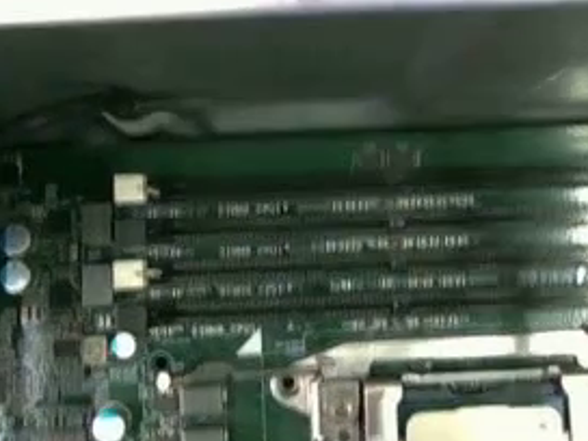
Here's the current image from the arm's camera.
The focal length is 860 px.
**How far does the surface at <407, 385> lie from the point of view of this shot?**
Roughly 21.5 centimetres.

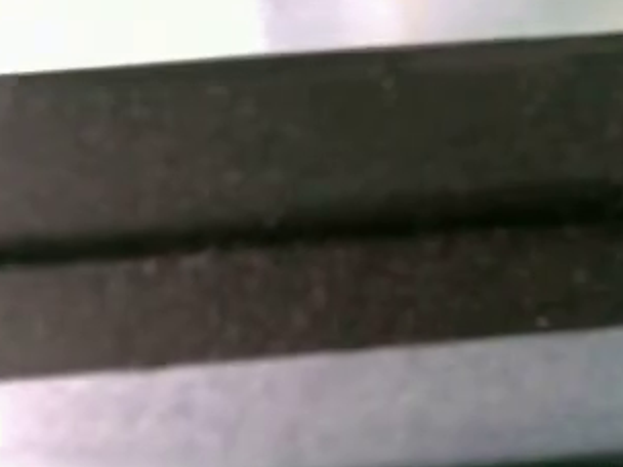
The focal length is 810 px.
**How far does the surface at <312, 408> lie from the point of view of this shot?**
Roughly 3.4 centimetres.

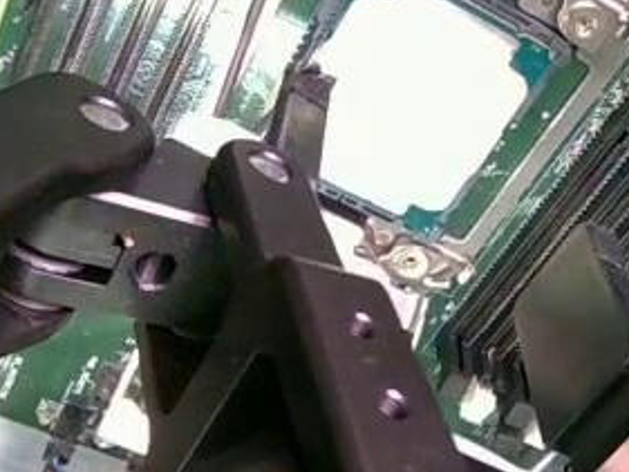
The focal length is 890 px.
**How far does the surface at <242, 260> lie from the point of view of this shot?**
Roughly 9.9 centimetres.

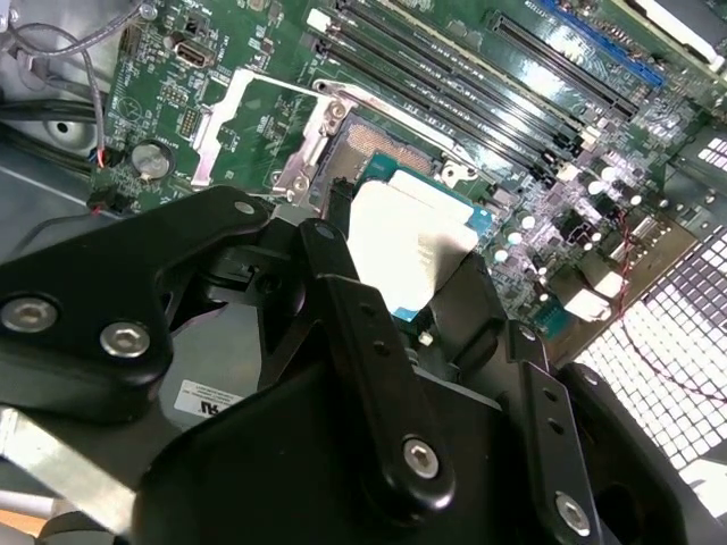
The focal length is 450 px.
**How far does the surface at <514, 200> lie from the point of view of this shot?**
Roughly 26.4 centimetres.

